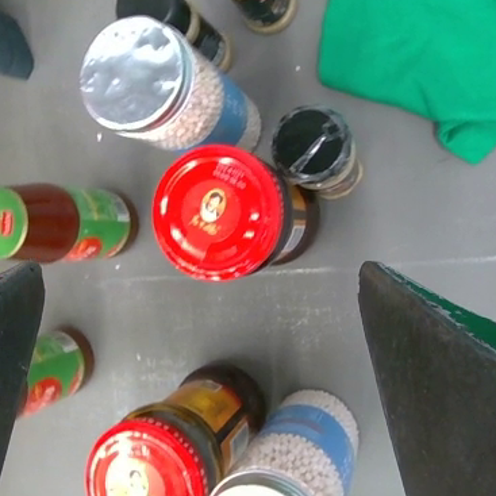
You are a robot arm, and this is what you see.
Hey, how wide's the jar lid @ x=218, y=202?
I'd say 6.6 centimeters.
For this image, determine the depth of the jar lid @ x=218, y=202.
The jar lid @ x=218, y=202 sits about 25.4 centimeters away.
